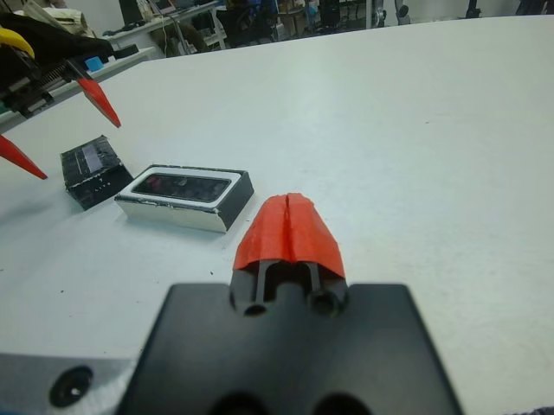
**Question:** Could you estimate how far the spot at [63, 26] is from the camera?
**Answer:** 0.987 m

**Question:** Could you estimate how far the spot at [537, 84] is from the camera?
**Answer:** 0.242 m

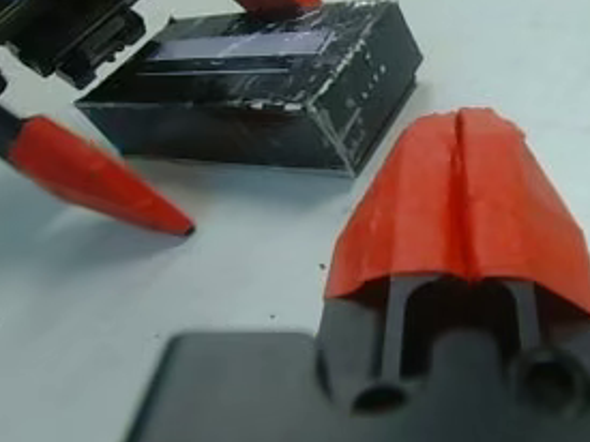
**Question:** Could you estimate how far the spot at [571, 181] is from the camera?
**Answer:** 0.154 m

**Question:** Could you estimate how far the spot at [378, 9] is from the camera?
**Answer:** 0.197 m

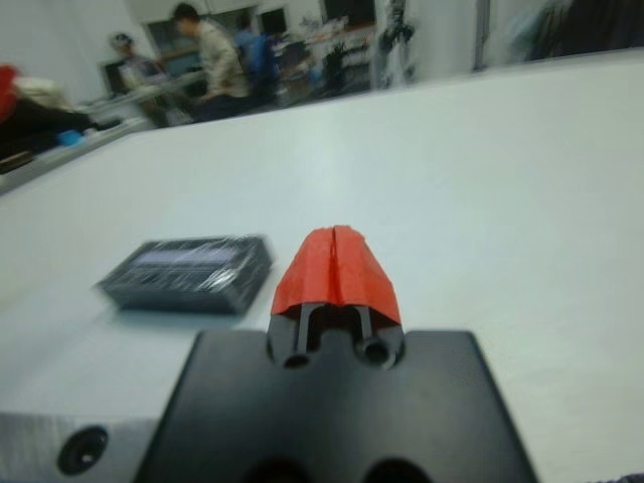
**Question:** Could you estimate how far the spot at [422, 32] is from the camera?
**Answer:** 2.163 m

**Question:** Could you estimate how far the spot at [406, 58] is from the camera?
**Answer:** 1.991 m

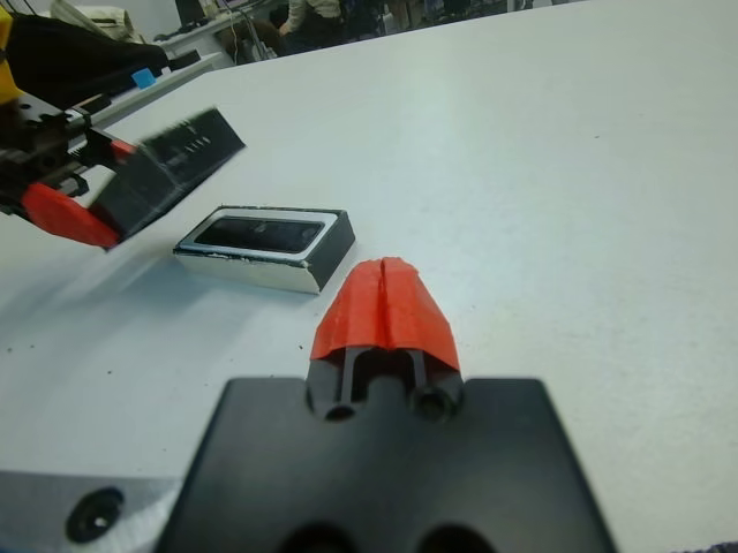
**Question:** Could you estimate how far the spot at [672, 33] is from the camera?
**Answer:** 0.304 m

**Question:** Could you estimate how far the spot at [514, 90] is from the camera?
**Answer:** 0.299 m

